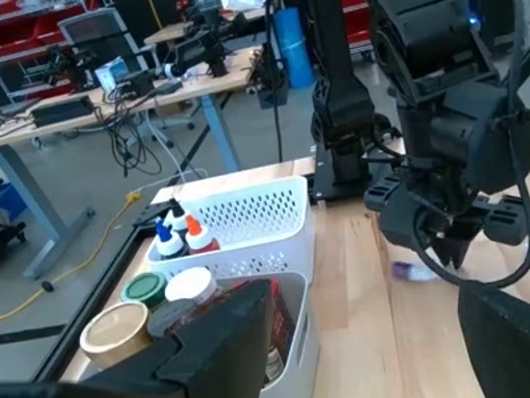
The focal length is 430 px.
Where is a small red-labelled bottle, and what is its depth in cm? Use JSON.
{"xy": [203, 244], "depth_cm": 49.6}
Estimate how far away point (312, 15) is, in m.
0.526
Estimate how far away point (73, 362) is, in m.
0.510
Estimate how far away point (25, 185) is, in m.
2.477
